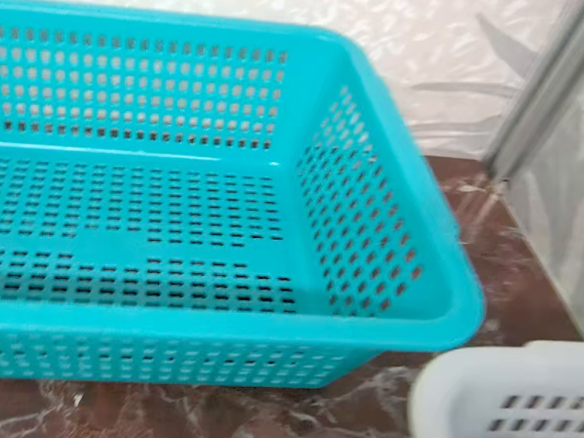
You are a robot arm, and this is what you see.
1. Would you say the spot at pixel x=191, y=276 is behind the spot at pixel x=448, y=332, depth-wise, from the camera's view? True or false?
True
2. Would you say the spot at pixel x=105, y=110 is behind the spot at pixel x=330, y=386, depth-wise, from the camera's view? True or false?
True
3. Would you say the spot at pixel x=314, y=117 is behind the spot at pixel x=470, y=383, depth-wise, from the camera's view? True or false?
True
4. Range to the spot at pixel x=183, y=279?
About 13.6 inches
